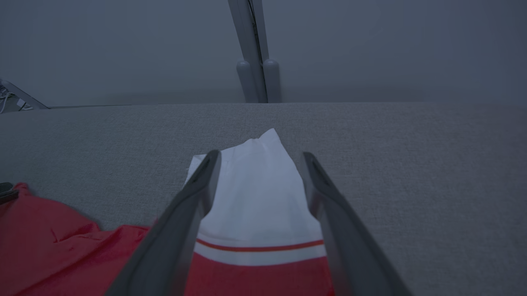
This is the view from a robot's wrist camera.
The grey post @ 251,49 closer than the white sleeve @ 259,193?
no
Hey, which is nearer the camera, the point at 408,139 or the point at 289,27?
point at 408,139
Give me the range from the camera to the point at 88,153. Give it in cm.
25.9
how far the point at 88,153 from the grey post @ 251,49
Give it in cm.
38.5
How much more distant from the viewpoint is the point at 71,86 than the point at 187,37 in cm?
20.9
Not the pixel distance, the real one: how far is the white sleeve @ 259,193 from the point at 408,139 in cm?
16.7
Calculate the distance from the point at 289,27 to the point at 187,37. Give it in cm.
23.8
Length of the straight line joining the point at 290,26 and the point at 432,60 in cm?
32.1
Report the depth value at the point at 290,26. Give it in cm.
41.7
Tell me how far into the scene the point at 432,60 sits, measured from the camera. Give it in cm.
42.7
